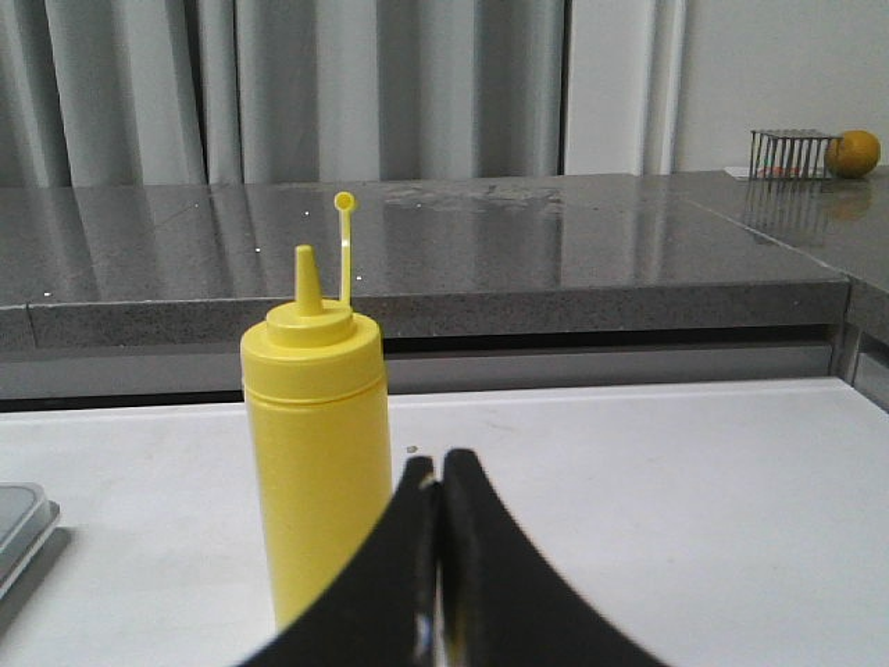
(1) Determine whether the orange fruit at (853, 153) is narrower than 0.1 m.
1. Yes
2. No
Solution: 1
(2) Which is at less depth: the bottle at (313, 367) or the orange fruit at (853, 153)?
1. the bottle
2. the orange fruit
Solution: 1
